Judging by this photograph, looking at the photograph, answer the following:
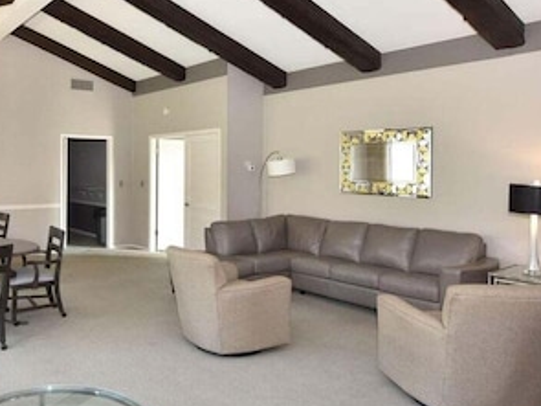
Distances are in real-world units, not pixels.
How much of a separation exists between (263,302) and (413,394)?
1.21 m

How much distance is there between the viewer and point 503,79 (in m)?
5.93

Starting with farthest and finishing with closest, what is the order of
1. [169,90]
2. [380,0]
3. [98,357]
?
[169,90], [380,0], [98,357]

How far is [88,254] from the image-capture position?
8.79 m

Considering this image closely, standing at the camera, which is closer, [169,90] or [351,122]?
[351,122]

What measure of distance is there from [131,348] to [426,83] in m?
4.31

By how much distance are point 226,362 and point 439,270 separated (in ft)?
8.31

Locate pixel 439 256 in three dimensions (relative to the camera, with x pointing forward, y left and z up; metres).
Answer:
(6.01, -1.60, -0.51)

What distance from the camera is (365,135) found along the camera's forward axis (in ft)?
22.9

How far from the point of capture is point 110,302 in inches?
229

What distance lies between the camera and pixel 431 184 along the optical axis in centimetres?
652

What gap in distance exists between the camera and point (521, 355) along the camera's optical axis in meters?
3.47

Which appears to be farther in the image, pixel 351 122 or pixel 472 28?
pixel 351 122

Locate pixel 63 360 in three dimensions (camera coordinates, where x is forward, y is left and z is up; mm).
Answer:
(4005, 1582, -1211)

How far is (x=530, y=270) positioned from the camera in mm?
5470

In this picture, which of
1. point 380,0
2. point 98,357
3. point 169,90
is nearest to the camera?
point 98,357

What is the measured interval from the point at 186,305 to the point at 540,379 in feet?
7.77

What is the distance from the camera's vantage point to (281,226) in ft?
24.1

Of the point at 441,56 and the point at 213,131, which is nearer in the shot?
the point at 441,56

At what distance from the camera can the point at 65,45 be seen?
850 centimetres

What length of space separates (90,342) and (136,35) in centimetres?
501

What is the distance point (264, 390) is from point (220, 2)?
14.6ft

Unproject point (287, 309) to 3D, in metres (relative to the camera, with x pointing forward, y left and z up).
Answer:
(4.60, -0.10, -0.85)
